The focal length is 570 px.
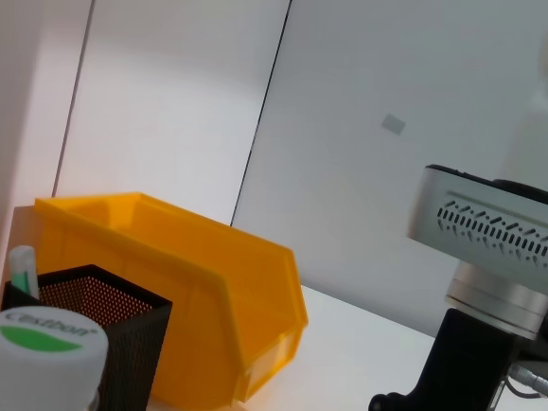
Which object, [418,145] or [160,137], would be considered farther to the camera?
[418,145]

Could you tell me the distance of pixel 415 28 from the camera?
2.550ft

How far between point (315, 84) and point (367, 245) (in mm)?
245

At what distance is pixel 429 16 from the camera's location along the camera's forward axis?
0.770 m

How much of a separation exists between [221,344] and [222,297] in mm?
35

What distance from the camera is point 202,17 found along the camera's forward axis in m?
0.648

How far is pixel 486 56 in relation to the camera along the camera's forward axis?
2.460 ft

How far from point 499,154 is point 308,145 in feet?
0.856

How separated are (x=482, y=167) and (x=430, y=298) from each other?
0.194m

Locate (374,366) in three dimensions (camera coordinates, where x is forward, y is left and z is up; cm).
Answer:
(63.2, -10.9, -17.5)

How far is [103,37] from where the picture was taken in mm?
520

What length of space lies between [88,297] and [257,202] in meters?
0.510

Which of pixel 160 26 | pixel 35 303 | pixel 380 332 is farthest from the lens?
pixel 380 332

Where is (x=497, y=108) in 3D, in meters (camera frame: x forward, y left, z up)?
(0.752, -0.289, 0.126)

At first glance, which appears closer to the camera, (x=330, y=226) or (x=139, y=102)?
(x=139, y=102)

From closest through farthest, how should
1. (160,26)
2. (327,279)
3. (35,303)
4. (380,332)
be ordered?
(35,303)
(160,26)
(380,332)
(327,279)

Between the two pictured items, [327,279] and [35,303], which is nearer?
[35,303]

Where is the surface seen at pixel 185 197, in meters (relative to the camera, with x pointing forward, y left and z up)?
(0.744, 0.114, 0.010)

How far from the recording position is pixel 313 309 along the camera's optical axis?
29.68 inches

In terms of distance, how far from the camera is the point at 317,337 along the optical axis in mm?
664

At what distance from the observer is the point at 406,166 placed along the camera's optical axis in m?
0.800

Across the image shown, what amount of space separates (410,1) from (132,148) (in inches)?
16.82

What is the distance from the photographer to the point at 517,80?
741 millimetres
